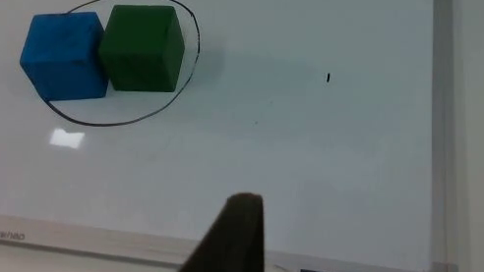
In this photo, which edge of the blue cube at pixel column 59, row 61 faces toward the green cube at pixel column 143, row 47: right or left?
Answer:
right
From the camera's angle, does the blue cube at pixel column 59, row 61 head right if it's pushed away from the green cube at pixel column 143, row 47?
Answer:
no
